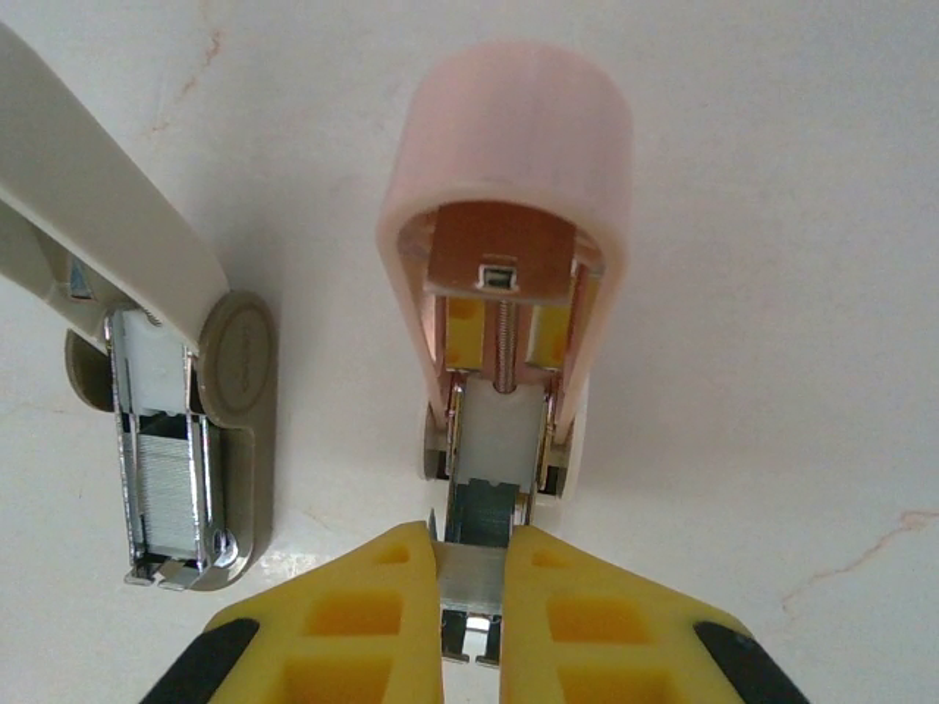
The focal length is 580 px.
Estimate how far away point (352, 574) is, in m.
0.07
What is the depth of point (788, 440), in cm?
11.0
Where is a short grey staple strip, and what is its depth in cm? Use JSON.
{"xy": [473, 585], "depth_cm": 8.7}
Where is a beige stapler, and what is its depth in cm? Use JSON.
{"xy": [169, 442], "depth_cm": 10.6}
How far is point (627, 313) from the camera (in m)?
0.11
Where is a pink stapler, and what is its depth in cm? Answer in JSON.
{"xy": [506, 192], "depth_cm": 4.7}
